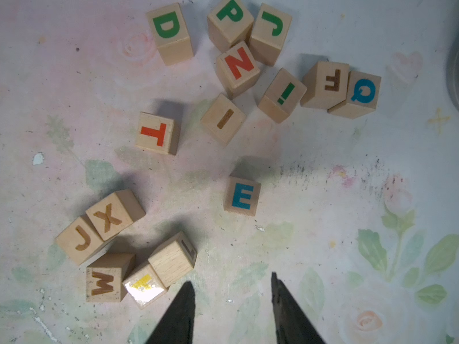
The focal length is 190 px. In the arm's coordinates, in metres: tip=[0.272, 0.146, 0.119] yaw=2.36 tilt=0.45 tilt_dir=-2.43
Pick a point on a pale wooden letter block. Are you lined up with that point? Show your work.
Pale wooden letter block: pixel (108, 270)
Spot straight below the gripper: (227, 226)
Gap right in the picture ≈ -0.106 m
Gap up in the picture ≈ -0.028 m
Picture right, in the arm's axes = (cos(yaw), sin(yaw)) = (cos(2.36), sin(2.36)) = (-0.710, 0.704)
Picture up, in the arm's axes = (-sin(yaw), cos(yaw)) = (-0.704, -0.710)
Move = gap right × picture right + gap up × picture up = -0.106 × (-0.710, 0.704) + (-0.028) × (-0.704, -0.710) = (0.095, -0.055) m
Goal = tip + move = (0.272, 0.146) + (0.095, -0.055) = (0.367, 0.091) m
Distance to move = √(0.095² + (-0.055)²) = 0.110 m
Lined up (within 0.02 m)? 0.110 ≥ 0.02, so no
